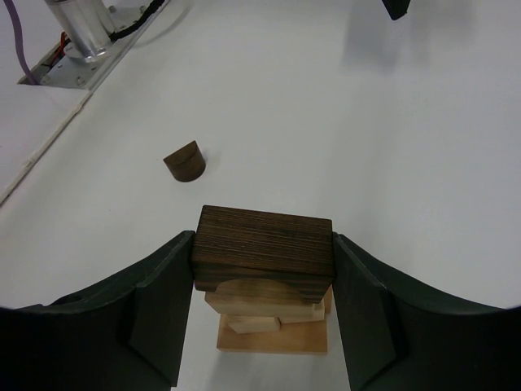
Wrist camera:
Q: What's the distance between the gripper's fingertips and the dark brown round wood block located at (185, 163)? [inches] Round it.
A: Something like 7 inches.
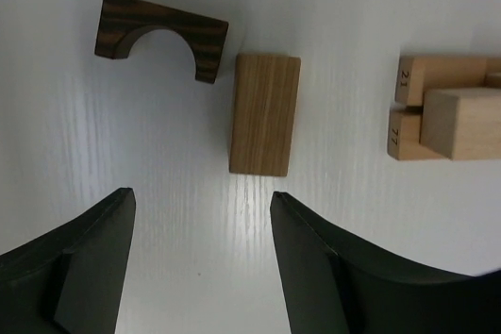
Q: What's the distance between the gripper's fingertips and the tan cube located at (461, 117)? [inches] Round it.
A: Something like 5 inches.
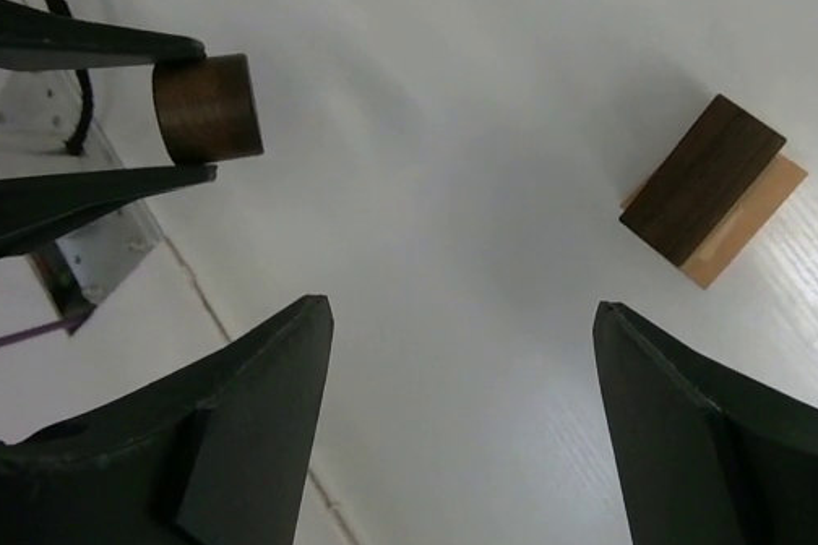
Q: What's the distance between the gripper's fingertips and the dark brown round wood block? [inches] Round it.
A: Something like 5 inches.
